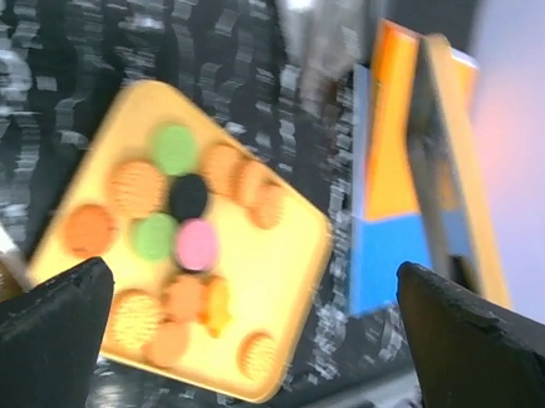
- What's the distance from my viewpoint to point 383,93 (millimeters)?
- 600 millimeters
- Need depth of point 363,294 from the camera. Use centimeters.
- 65.3 centimeters
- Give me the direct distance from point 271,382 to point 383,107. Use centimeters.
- 35.1 centimeters
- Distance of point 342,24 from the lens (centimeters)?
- 56.7 centimeters
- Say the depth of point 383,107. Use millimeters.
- 607 millimeters
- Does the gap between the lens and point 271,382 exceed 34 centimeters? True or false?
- True
